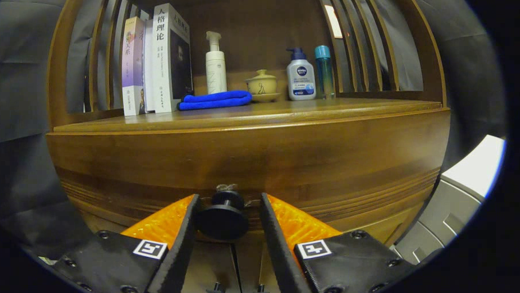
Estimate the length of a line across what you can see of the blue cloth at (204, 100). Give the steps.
Actual size ≈ 13.3 cm
Edge pixels: (179, 103), (251, 97)
Apparent size = √((251 − 179)² + (103 − 97)²) = 72 px
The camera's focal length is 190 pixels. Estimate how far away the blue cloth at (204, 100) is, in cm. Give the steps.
Depth = focal length × actual size / apparent size = 190 × 13.3 / 72 = 35.1 cm
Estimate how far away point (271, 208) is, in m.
0.12
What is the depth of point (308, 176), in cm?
14.9
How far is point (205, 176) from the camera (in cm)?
15.8
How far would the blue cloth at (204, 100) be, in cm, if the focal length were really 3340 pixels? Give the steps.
Depth = focal length × actual size / apparent size = 3340 × 13.3 / 72 = 617.0 cm
